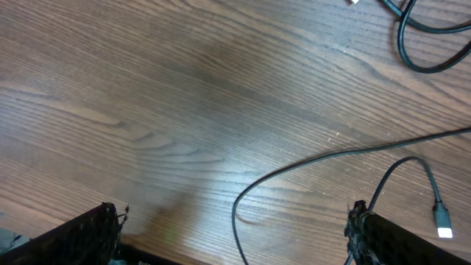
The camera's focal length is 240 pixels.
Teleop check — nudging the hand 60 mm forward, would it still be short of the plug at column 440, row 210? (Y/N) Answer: Y
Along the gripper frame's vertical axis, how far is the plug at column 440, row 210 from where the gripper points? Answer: 134 mm down
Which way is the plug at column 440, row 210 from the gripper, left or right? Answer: right
